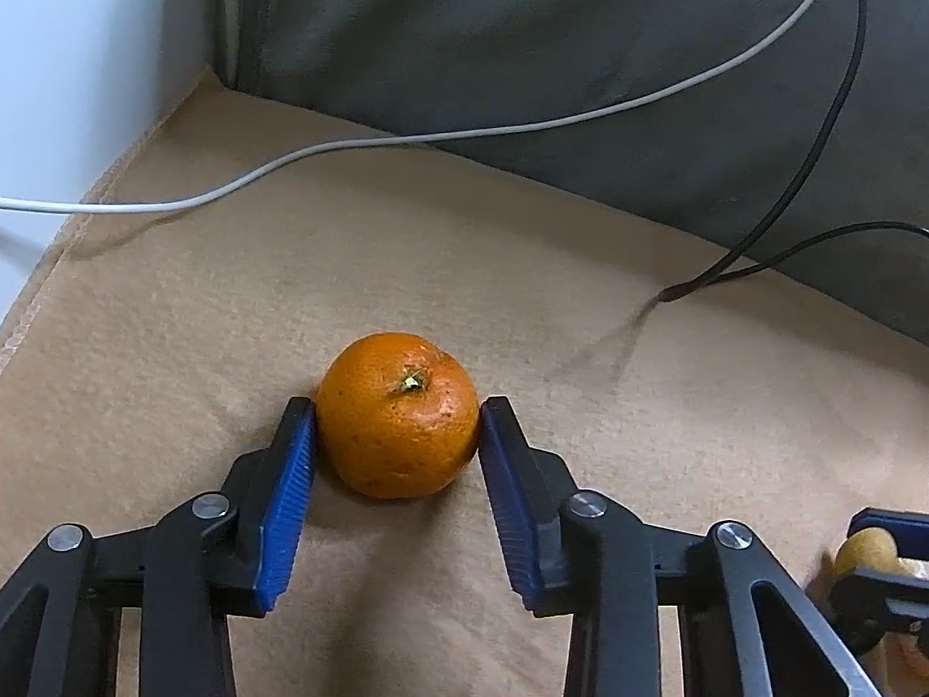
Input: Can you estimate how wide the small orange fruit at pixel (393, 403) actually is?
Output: Measured across, the small orange fruit at pixel (393, 403) comes to 3.7 centimeters.
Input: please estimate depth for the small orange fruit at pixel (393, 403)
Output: From the lens, the small orange fruit at pixel (393, 403) is about 10.3 centimeters away.
